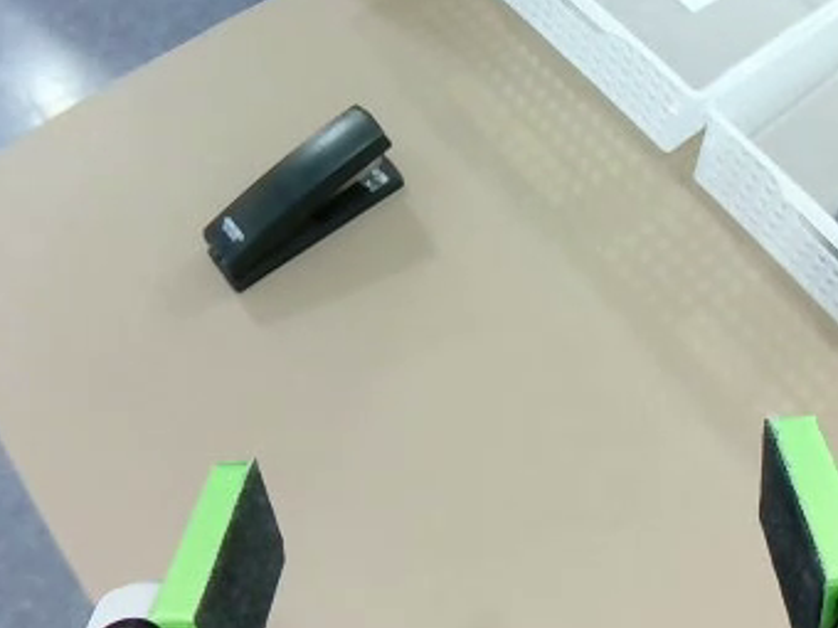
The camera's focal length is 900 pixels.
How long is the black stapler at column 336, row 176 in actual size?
Approx. 4.5 in.
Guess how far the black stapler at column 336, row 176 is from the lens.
Approx. 18.8 in.
